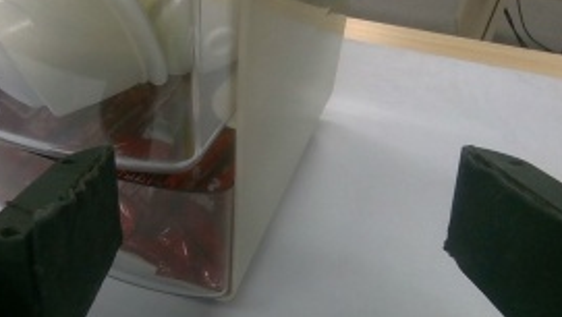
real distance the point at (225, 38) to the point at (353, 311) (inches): 6
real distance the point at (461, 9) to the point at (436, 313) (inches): 72
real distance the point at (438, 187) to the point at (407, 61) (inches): 6
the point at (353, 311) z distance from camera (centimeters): 20
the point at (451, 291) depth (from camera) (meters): 0.21
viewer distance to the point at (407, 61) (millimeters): 365
